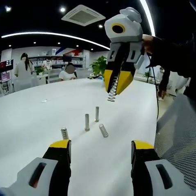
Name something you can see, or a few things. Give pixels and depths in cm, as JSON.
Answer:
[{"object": "bare pins", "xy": [87, 121], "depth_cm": 25.4}, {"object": "sprung pin", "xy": [64, 133], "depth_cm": 18.3}]

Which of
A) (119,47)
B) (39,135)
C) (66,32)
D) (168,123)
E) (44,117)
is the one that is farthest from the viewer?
(66,32)

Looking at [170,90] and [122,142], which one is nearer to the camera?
[122,142]

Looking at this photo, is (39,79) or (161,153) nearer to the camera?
(161,153)

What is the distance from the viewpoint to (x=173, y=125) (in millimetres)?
196

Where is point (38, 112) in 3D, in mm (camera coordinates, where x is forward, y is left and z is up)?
(346, 292, -65)

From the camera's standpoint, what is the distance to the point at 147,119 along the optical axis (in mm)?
330

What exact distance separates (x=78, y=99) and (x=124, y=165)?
45.6 centimetres

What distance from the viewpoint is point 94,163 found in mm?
154

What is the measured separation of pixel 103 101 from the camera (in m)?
0.515

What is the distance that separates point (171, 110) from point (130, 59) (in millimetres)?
279

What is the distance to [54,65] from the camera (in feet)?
15.398

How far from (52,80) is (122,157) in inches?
127.66

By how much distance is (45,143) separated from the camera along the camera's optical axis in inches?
7.43

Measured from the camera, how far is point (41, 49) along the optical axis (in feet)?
13.056

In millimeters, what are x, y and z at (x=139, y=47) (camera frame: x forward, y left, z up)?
(147, -85, 108)

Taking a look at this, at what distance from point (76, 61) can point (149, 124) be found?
655.5cm

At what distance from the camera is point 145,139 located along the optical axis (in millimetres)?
222
